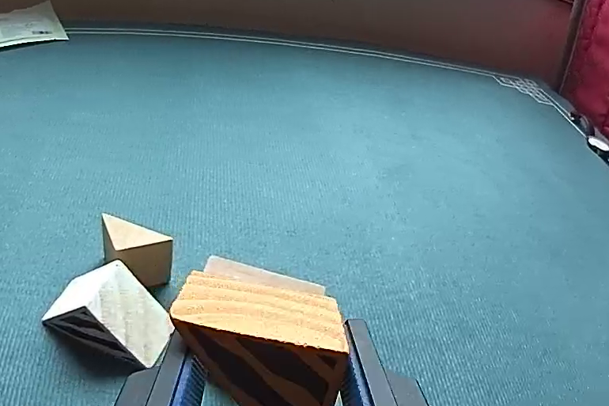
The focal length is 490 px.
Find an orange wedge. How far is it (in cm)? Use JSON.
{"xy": [263, 357], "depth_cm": 10.1}
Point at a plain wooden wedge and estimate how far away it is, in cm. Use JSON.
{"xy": [135, 248], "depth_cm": 21.7}
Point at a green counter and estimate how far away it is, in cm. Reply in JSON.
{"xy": [348, 175], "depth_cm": 34.6}
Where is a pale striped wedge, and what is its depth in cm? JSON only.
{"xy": [108, 322], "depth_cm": 19.2}
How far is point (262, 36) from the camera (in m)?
0.54
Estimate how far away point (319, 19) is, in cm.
59.3
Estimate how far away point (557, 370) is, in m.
0.23
